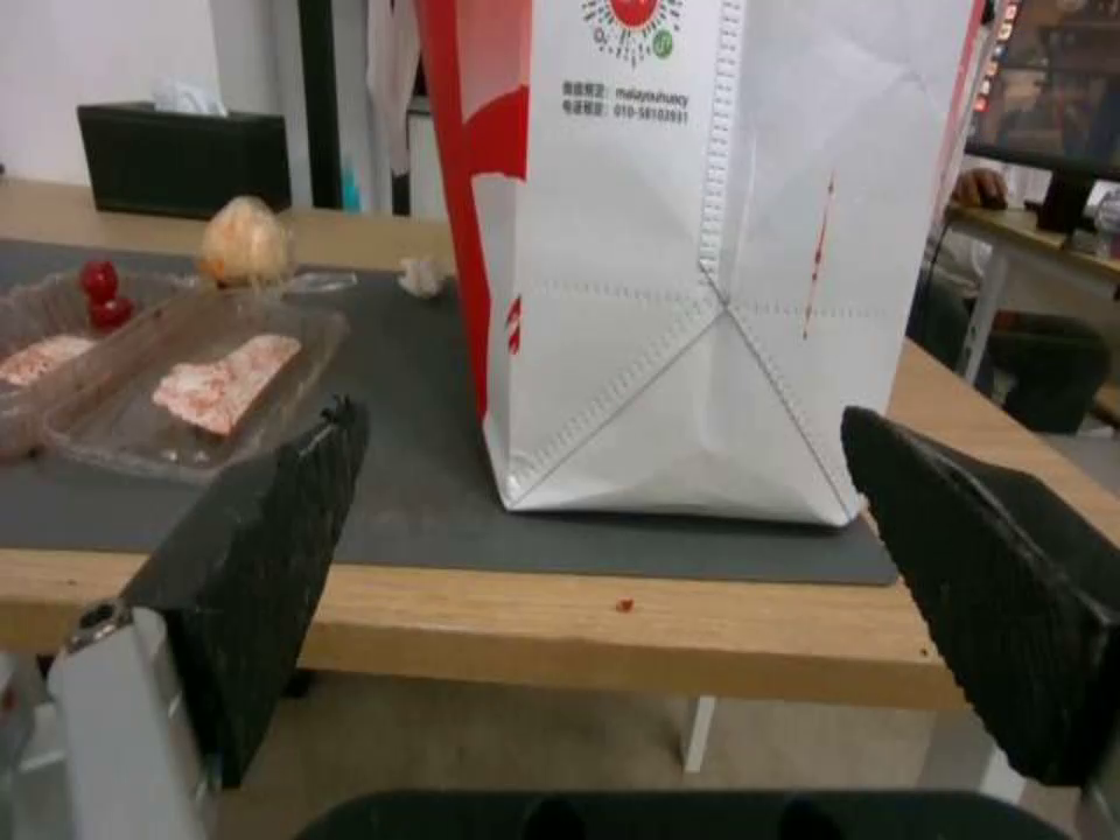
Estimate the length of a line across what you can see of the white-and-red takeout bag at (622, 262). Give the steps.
Real size ≈ 23.5 cm
Opposite edges: (457, 262), (919, 262)
Apparent size = 919 - 457 = 462 px
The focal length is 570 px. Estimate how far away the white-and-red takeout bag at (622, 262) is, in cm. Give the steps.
Depth = focal length × real size / apparent size = 570 × 23.5 / 462 = 29.0 cm
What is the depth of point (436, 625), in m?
0.26
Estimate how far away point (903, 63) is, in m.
0.25
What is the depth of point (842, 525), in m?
0.33
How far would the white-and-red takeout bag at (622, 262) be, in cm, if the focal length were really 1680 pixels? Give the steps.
Depth = focal length × real size / apparent size = 1680 × 23.5 / 462 = 85.5 cm
